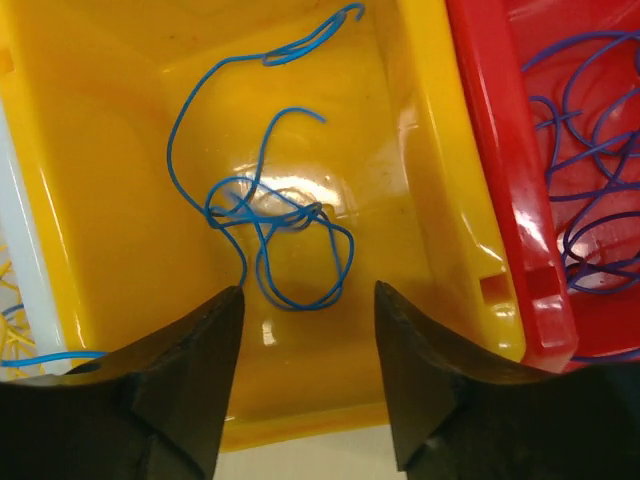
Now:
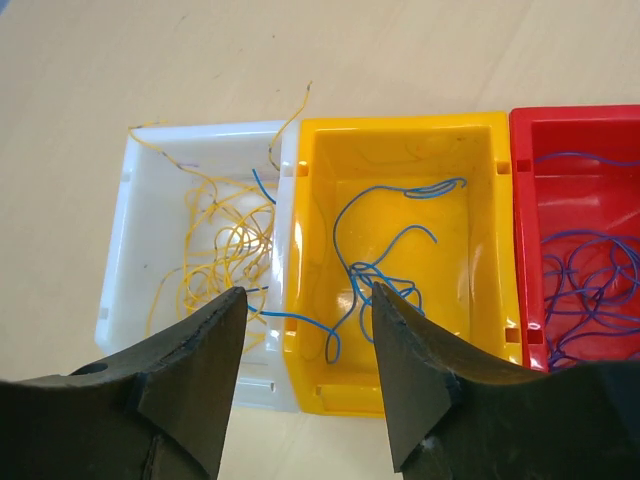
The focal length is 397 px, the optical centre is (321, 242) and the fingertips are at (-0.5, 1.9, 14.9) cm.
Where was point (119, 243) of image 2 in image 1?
out of view
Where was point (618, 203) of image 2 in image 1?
out of view
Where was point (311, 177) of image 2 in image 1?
[29, 73]
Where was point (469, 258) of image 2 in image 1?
[397, 140]
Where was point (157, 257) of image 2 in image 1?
out of view
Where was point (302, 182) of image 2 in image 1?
[10, 88]
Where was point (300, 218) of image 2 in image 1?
[40, 167]
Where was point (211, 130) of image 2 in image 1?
out of view
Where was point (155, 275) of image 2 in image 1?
out of view
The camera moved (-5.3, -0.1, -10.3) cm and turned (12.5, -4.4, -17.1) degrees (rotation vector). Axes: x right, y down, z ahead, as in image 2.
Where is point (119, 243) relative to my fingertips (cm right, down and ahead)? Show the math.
In image 1: out of view, so can't triangulate
Depth ≈ 25.1 cm
Right of the camera = (x - centre x) · depth / focal length = (119 - 321) · 25.1 / 397 = -12.8 cm
Down from the camera = (y - centre y) · depth / focal length = (243 - 242) · 25.1 / 397 = 0.1 cm
Offset = (right, down, depth) - fingertips = (-12.8, 0.1, 25.1) - (-0.5, 1.9, 14.9) = (-12.3, -1.8, 10.2) cm
Between the fingers? no
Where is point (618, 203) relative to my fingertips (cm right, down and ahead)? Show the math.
In image 1: out of view, so can't triangulate
Depth ≈ 26.7 cm
Right of the camera ≈ 20.3 cm
Down from the camera ≈ -2.7 cm
Offset = (right, down, depth) - fingertips = (20.3, -2.7, 26.7) - (-0.5, 1.9, 14.9) = (20.8, -4.6, 11.8) cm
Between the fingers? no
